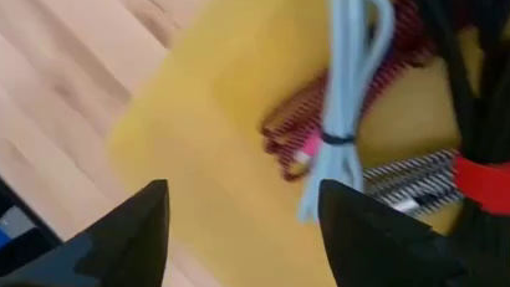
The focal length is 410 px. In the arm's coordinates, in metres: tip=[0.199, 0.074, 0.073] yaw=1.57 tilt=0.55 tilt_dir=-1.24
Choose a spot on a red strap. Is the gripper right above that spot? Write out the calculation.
Red strap: at (496, 185)
Spot straight below the gripper: (326, 93)
Offset right in the picture: about 0.062 m
Offset up in the picture: about -0.010 m
Picture right, in the arm's axes = (cos(yaw), sin(yaw)) = (cos(1.57), sin(1.57)) = (0.001, 1.000)
Picture up, in the arm's axes = (-sin(yaw), cos(yaw)) = (-1.000, 0.001)
Move = offset right * picture right + offset up * picture up = 0.062 * (0.001, 1.000) + (-0.010) * (-1.000, 0.001) = (0.010, 0.062) m
Target = tip + move = (0.199, 0.074) + (0.010, 0.062) = (0.209, 0.136) m
Length of the move = sqrt(0.010^2 + 0.062^2) = 0.063 m
Lined up (within 0.02 m)? 0.063 >= 0.02, so no
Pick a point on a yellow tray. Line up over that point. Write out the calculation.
Yellow tray: at (248, 55)
Spot straight below the gripper: (326, 93)
Offset right in the picture: about -0.041 m
Offset up in the picture: about 0.005 m
Picture right, in the arm's axes = (cos(yaw), sin(yaw)) = (cos(1.57), sin(1.57)) = (0.001, 1.000)
Picture up, in the arm's axes = (-sin(yaw), cos(yaw)) = (-1.000, 0.001)
Move = offset right * picture right + offset up * picture up = -0.041 * (0.001, 1.000) + 0.005 * (-1.000, 0.001) = (-0.005, -0.041) m
Target = tip + move = (0.199, 0.074) + (-0.005, -0.041) = (0.194, 0.033) m
Length of the move = sqrt((-0.005)^2 + (-0.041)^2) = 0.041 m
Already lined up (within 0.02 m)? 0.041 >= 0.02, so no
